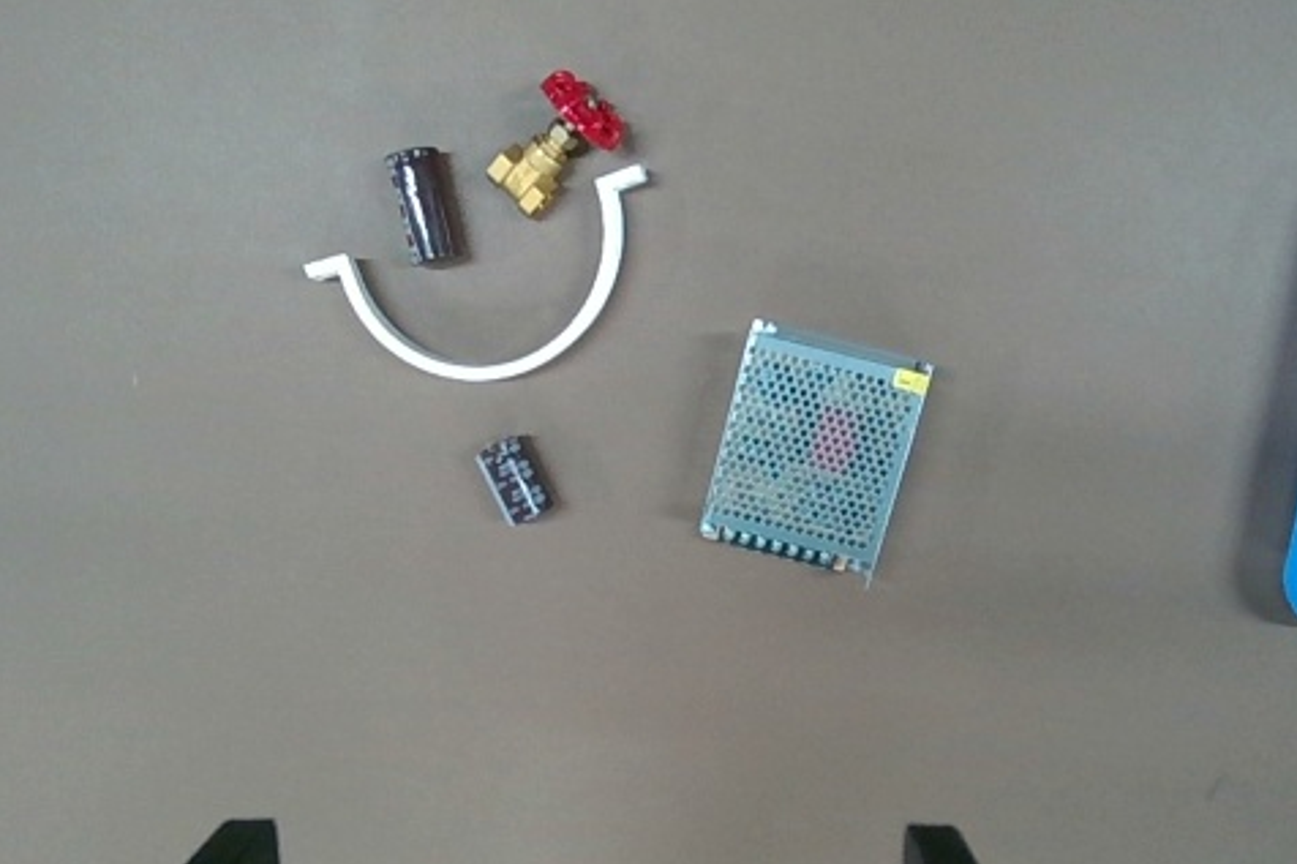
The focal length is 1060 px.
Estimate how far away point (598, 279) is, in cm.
58.7
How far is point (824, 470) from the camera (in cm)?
59.2
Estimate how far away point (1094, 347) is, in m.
0.60
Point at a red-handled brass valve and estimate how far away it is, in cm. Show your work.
Location: (529, 170)
Endpoints: (504, 190), (599, 95)
Size in the image = sqrt((599 - 504)^2 + (190 - 95)^2) = 134 px
Actual size ≈ 7.2 cm
Distance = focal length * actual size / size in the image = 1060 * 7.2 / 134 = 57.0 cm
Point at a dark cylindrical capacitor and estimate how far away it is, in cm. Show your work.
Location: (415, 170)
Endpoints: (412, 148), (440, 261)
Size in the image = sqrt((440 - 412)^2 + (261 - 148)^2) = 116 px
Actual size ≈ 6.2 cm
Distance = focal length * actual size / size in the image = 1060 * 6.2 / 116 = 56.7 cm
